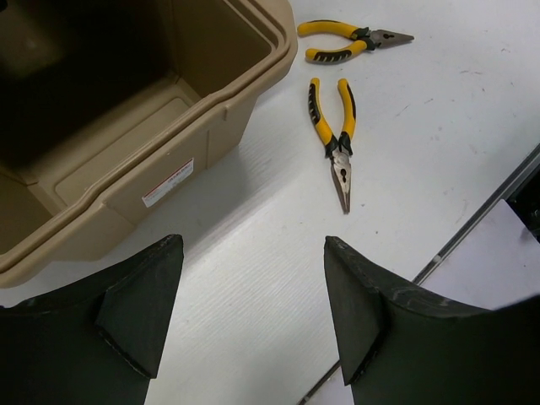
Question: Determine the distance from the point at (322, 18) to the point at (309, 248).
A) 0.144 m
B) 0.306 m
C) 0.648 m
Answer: B

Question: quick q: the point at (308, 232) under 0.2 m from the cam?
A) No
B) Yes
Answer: A

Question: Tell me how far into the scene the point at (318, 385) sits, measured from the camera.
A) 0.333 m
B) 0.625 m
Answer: A

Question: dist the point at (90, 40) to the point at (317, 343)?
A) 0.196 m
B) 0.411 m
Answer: B

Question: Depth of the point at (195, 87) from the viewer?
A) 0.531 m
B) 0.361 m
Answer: B

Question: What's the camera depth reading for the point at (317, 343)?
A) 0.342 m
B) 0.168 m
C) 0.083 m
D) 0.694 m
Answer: A

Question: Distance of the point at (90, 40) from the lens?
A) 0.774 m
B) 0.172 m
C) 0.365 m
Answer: C

